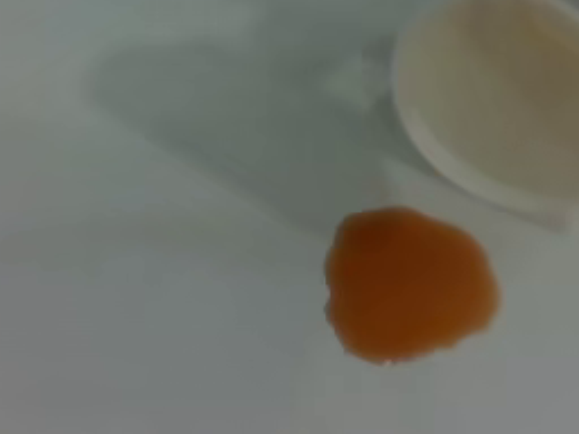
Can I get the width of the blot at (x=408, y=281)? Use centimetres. 5 centimetres.
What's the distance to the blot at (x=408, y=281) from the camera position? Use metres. 0.38 metres.
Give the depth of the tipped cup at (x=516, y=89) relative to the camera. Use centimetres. 40 centimetres.
